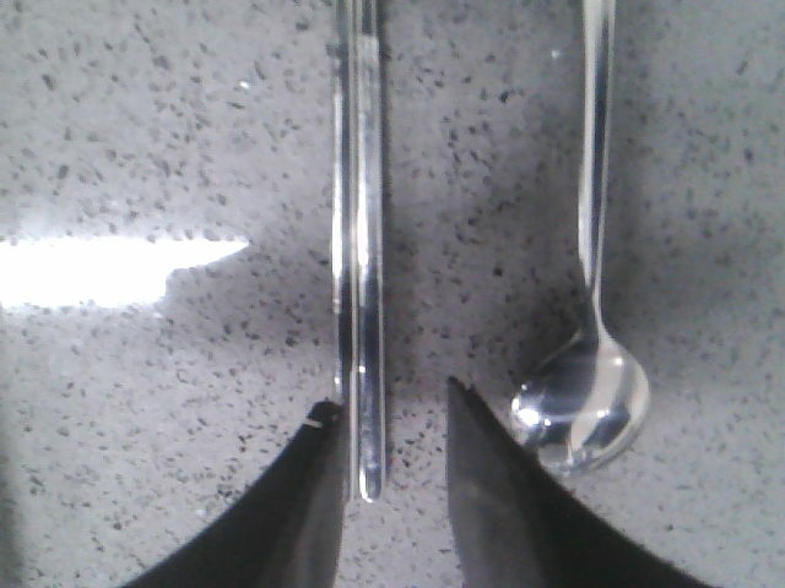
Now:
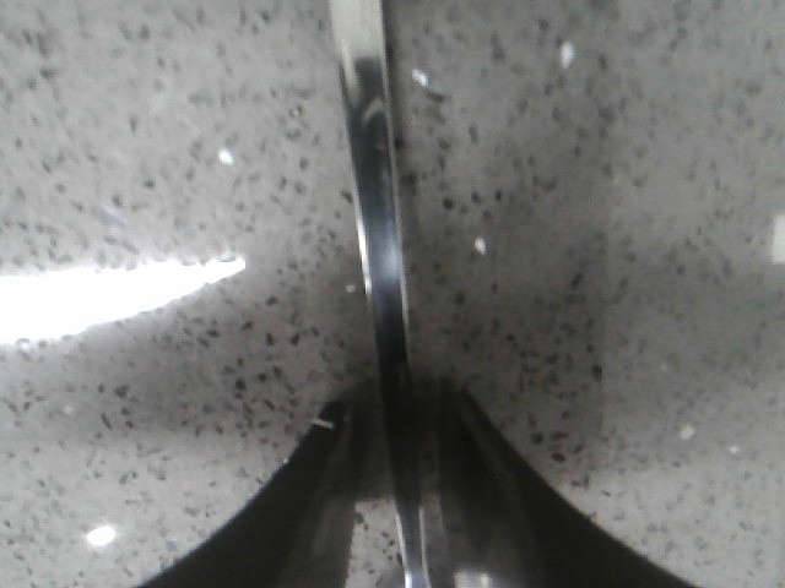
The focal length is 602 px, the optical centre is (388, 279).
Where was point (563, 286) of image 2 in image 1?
[732, 72]
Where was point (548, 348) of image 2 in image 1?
[713, 129]
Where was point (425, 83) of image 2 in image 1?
out of view
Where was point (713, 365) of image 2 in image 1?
out of view
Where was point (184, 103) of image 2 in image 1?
out of view
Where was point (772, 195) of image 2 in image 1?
out of view
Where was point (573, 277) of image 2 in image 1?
[741, 65]
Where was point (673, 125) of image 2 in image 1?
out of view
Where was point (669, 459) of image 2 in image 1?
out of view
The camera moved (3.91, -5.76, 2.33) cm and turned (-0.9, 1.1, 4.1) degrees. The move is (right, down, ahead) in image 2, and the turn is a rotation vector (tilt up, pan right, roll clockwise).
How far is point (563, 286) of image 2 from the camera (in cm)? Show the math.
Same point in image 1: (732, 72)
Lens distortion: small
With the camera's turn undone = (732, 72) rotated by (0.9, -1.1, -4.1) degrees = (703, 40)
Disparity in y = 40 − 286 = -246 px
Pixels from centre = 40 − 279 = -239 px
Depth = (focal length × move down − pixels from centre × move ahead) / disparity = (602 × (-5.76) − (-239) × 2.33) / (-246) = (-3467.52 − (-556.87)) / (-246) = -2910.65 / (-246) = 11.8 cm
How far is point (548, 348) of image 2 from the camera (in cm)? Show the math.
Same point in image 1: (713, 129)
Lens distortion: small
With the camera's turn undone = (713, 129) rotated by (0.9, -1.1, -4.1) degrees = (688, 98)
Disparity in y = 98 − 348 = -250 px
Pixels from centre = 98 − 279 = -181 px
Depth = (focal length × move down − pixels from centre × move ahead) / disparity = (602 × (-5.76) − (-181) × 2.33) / (-250) = (-3467.52 − (-421.73)) / (-250) = -3045.79 / (-250) = 12.2 cm
